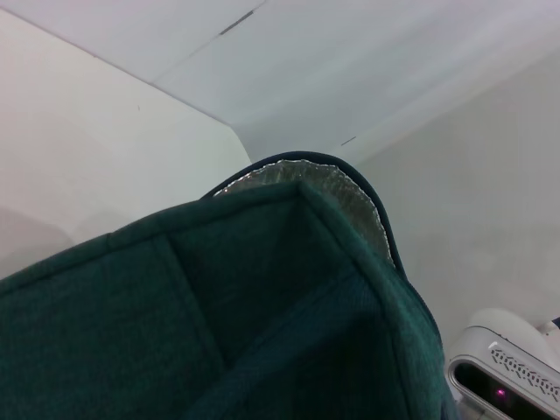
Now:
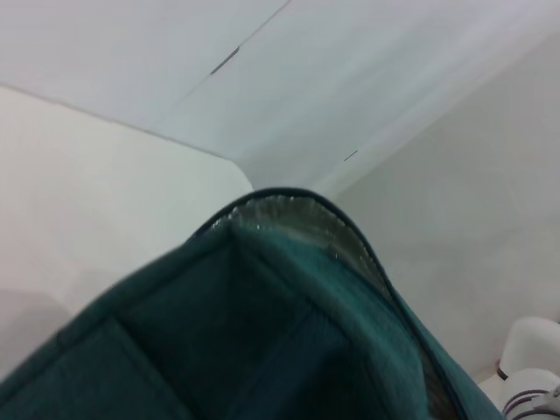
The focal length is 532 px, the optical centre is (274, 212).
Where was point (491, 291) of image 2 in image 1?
[467, 291]
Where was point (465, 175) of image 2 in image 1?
[458, 174]
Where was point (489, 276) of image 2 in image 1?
[467, 276]
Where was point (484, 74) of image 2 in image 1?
[491, 75]
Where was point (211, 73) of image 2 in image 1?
[220, 34]
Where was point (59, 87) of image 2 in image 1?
[64, 25]
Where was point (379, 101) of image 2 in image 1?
[384, 88]
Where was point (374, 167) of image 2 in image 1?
[369, 154]
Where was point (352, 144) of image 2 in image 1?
[351, 128]
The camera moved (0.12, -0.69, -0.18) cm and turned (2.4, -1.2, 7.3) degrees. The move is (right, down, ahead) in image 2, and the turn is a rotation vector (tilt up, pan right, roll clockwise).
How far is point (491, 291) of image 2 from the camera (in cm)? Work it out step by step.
Match in image 1: (467, 291)
Lens distortion: small
With the camera's turn undone = (467, 291) rotated by (-2.4, 1.2, -7.3) degrees = (491, 288)
Disparity in y = 288 - 291 = -3 px, too small to triangulate
Estimated depth: about 148.5 cm
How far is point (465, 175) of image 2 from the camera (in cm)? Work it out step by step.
Match in image 1: (458, 174)
Lens distortion: small
With the camera's turn undone = (458, 174) rotated by (-2.4, 1.2, -7.3) degrees = (465, 172)
Disparity in y = 172 - 175 = -3 px, too small to triangulate
Estimated depth: about 146.4 cm
